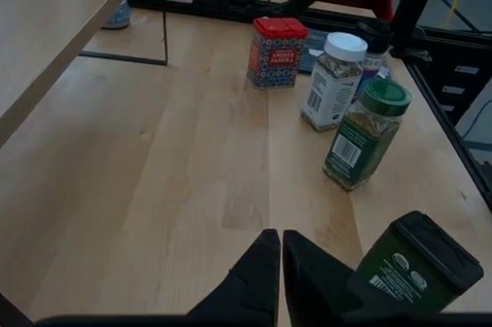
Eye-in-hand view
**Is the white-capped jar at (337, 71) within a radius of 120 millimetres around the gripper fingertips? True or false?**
false

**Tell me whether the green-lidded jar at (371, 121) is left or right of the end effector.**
right

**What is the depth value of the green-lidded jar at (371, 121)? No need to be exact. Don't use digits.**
two hundred ninety-seven millimetres

